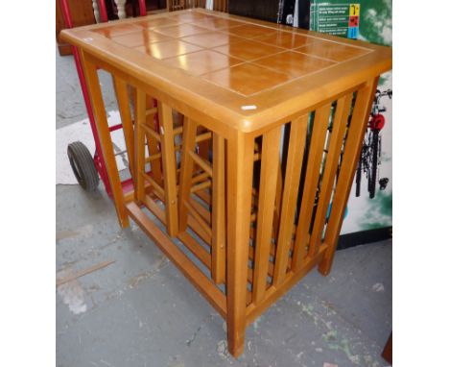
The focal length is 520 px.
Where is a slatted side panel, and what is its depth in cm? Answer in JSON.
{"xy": [295, 192], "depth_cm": 176.4}
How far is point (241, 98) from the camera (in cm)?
143.4
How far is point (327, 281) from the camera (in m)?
2.294
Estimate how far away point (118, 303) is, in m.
2.215
